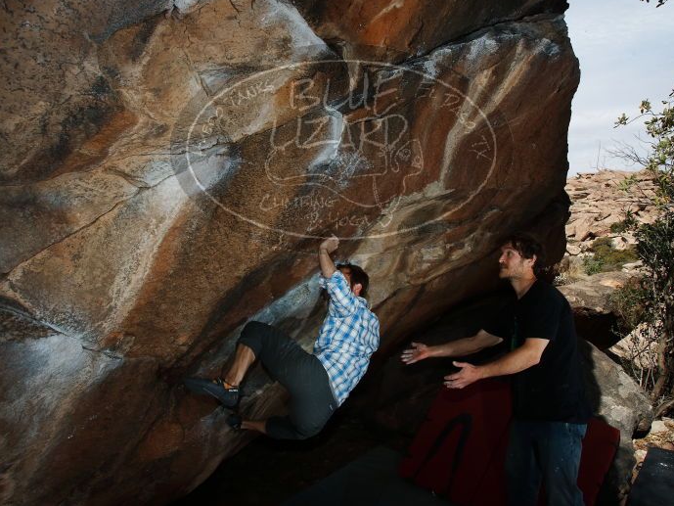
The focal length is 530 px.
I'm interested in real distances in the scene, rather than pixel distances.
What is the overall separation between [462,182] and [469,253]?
93 cm

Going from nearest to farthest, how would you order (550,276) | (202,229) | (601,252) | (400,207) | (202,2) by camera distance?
(202,2) → (202,229) → (400,207) → (550,276) → (601,252)

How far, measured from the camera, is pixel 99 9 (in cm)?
212

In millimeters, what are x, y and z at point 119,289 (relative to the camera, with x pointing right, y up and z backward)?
(-1050, -175, -2583)

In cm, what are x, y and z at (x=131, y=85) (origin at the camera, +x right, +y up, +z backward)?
(-87, 71, -226)

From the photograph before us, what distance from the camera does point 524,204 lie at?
429cm

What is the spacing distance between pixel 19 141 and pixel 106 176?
0.37m

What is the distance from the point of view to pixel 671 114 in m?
4.96

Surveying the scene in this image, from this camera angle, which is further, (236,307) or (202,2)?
(236,307)

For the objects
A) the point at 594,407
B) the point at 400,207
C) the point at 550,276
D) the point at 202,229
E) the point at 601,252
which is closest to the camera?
the point at 202,229

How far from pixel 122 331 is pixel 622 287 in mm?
6434

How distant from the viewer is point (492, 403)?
11.8ft

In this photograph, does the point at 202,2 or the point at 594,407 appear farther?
the point at 594,407

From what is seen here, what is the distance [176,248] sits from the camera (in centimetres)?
264

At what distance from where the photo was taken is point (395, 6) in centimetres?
269

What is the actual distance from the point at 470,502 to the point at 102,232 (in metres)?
2.73

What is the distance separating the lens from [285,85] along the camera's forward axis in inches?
101

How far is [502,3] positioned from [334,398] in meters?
2.53

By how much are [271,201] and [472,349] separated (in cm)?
155

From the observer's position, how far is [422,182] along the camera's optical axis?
3.33 meters

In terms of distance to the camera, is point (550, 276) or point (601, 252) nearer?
point (550, 276)

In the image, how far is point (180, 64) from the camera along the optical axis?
91.2 inches

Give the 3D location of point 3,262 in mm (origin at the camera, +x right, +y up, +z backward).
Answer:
(-1439, -42, -2308)
